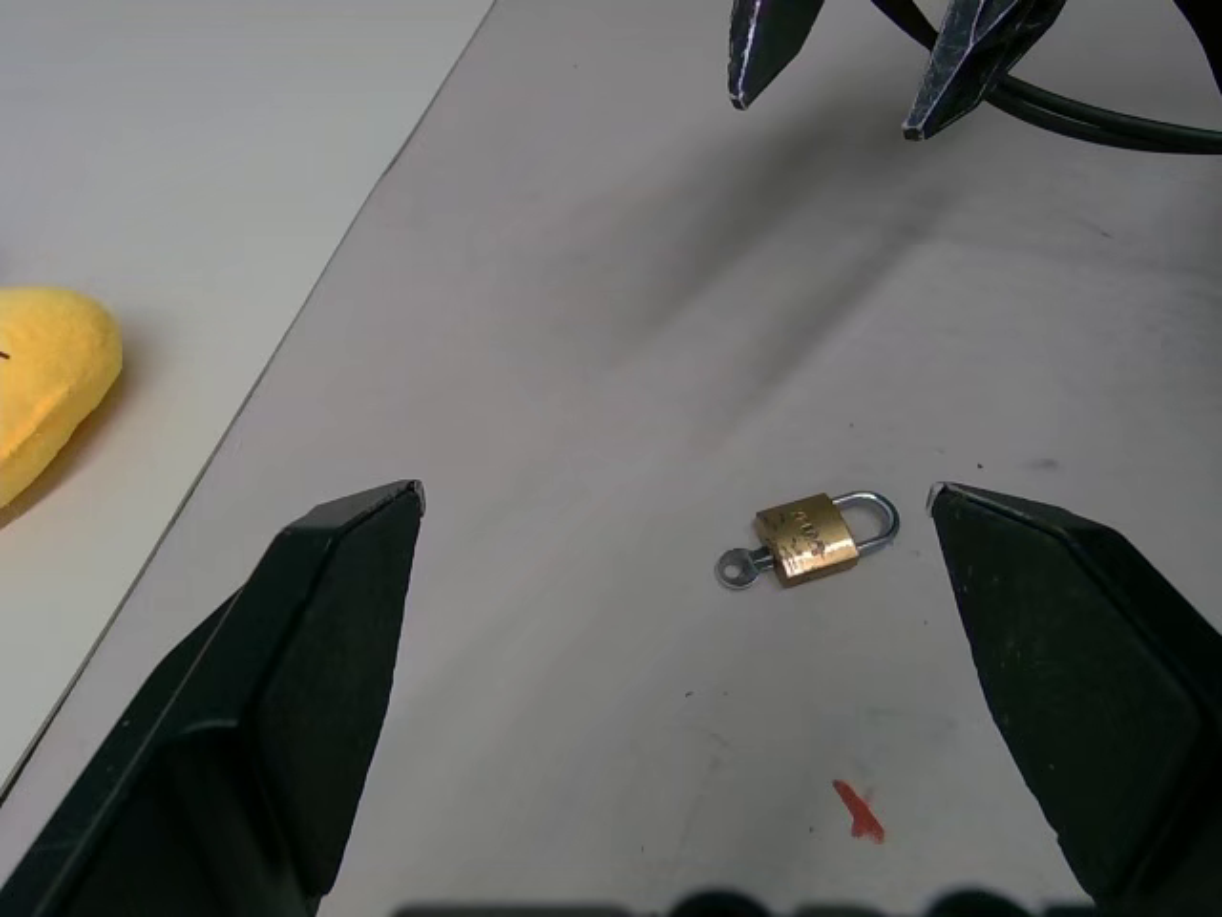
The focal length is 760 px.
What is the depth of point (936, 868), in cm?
17.1
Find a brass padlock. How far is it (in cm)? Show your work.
Location: (808, 539)
Endpoints: (716, 566), (897, 512)
Size in the image = √((897 − 716)² + (566 − 512)²) = 189 px
Real size ≈ 5.7 cm
Distance from the camera = focal length × real size ÷ size in the image = 760 × 5.7 ÷ 189 = 22.9 cm
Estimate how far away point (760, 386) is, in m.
0.260
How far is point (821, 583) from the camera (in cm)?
21.6
